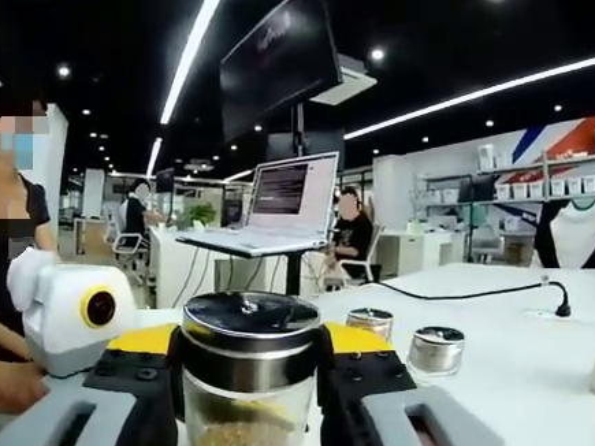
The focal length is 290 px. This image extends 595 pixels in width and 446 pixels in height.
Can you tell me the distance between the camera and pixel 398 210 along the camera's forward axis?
5.51 meters

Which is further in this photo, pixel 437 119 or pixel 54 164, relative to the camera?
pixel 437 119

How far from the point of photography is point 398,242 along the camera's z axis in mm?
3553

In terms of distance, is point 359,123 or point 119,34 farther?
point 359,123

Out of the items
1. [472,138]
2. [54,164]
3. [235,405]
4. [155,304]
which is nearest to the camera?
[235,405]

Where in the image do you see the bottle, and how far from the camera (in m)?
(246,416), 0.083 m

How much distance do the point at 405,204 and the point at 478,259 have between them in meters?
2.14

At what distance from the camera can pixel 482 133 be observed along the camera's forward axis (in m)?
4.41

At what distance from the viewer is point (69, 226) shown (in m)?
4.72

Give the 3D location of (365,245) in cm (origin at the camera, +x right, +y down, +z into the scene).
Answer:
(60.1, 20.2, 248.2)

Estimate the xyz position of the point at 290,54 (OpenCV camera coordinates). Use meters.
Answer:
(-0.005, -0.464, 0.701)

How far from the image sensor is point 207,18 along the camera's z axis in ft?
5.97

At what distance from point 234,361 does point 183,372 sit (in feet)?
0.08

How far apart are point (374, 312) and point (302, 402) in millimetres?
180

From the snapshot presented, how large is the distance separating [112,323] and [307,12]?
0.80 m

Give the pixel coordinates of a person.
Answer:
(0,238)

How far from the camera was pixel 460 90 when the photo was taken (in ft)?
12.03

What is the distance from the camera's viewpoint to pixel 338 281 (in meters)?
2.35

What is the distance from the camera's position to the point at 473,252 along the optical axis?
3501 millimetres
